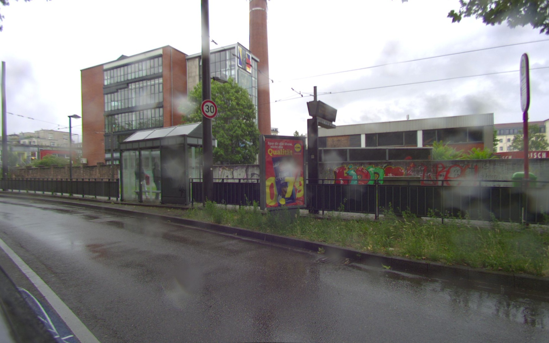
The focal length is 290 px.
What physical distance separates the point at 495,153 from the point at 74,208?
24.2 metres

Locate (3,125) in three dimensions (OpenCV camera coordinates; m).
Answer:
(-21.00, -3.45, 22.49)

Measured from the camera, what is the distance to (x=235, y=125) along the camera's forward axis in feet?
104

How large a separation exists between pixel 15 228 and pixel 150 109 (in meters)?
33.9

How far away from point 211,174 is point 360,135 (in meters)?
12.3

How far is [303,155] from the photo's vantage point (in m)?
7.63

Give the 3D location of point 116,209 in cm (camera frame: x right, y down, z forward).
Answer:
(-608, 151, 1129)

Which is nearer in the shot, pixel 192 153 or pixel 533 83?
pixel 533 83

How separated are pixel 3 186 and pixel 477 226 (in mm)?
29767

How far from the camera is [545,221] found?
562cm

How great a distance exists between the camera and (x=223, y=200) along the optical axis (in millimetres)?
9544

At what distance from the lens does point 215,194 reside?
978 centimetres

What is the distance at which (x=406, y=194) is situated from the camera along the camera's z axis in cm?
684

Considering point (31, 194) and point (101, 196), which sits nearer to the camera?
point (101, 196)

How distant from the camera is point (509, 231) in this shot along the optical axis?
5169mm

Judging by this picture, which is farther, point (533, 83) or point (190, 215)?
point (190, 215)

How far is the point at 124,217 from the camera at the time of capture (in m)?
10.7

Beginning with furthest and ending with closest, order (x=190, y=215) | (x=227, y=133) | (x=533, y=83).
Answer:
(x=227, y=133) → (x=190, y=215) → (x=533, y=83)

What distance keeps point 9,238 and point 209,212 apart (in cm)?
482

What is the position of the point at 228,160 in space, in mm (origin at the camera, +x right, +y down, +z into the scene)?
(-4870, -1105, 33187)

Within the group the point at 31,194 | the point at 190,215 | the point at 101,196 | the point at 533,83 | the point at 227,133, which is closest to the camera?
the point at 533,83

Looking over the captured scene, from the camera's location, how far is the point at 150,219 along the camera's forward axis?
978cm

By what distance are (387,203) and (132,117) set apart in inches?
1641
